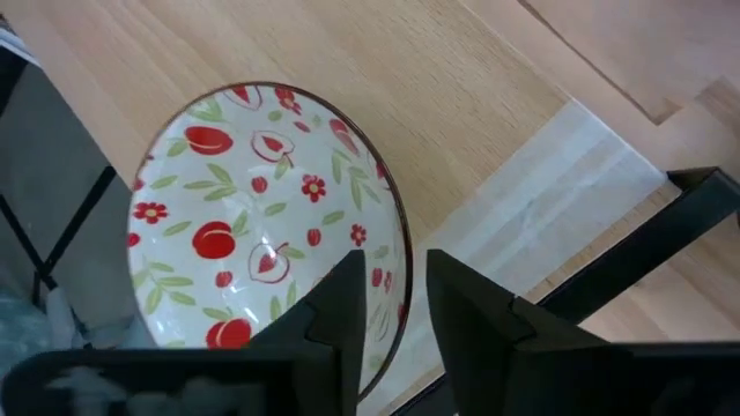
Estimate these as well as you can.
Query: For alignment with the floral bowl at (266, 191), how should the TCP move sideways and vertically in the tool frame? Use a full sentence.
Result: To face the floral bowl at (266, 191) head-on, the hand should translate 0.058 meters left and 0.002 meters up.
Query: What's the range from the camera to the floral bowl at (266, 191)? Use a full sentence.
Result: The z-distance from the camera to the floral bowl at (266, 191) is 0.172 meters.
